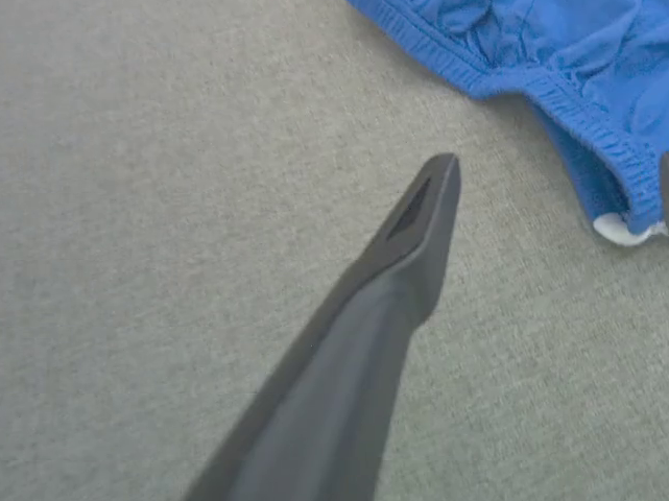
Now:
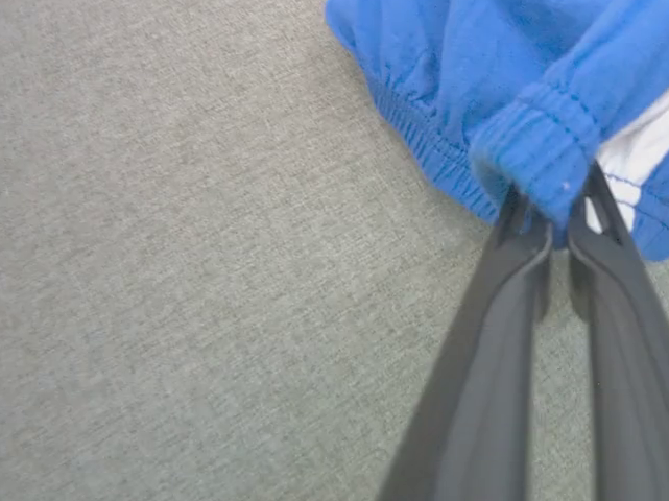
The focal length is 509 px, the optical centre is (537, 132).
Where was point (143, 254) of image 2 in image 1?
[289, 245]
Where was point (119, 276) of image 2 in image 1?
[265, 262]
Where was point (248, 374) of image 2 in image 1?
hidden
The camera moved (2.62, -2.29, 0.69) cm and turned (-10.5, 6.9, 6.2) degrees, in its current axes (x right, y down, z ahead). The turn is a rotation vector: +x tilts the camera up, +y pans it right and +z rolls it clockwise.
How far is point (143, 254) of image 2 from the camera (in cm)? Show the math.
Same point in image 1: (289, 245)
Lens distortion: too large to triangulate
Depth ≈ 16.9 cm
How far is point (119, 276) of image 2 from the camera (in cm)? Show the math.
Same point in image 1: (265, 262)
Lens distortion: too large to triangulate
Depth ≈ 16.6 cm
